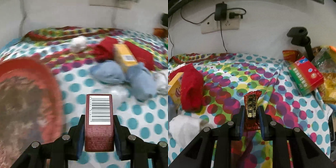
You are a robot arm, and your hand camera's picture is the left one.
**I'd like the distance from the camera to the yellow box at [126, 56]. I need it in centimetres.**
The camera is 22.5cm from the yellow box at [126, 56].

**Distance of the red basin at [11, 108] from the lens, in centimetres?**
Depth: 17.3cm.

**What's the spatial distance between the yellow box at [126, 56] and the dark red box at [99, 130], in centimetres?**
~18.5cm

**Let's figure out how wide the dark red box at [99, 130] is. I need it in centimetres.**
Probably around 2.9cm.

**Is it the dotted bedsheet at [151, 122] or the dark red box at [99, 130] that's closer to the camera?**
It's the dark red box.

